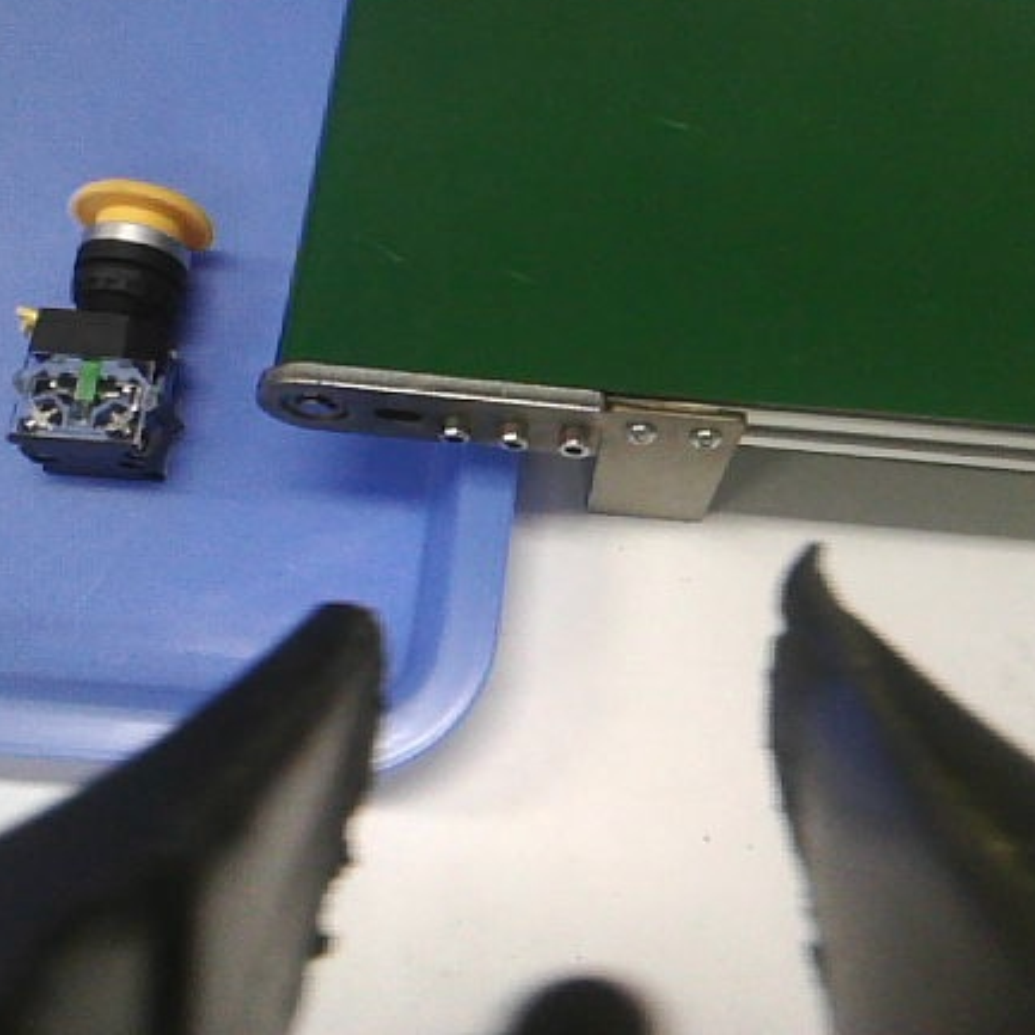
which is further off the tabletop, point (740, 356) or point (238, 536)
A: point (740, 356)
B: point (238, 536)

A

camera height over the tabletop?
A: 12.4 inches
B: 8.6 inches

A

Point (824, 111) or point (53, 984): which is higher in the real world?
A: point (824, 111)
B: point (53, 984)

B

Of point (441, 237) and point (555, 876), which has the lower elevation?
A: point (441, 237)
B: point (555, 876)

B

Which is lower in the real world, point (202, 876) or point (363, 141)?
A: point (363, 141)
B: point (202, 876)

A

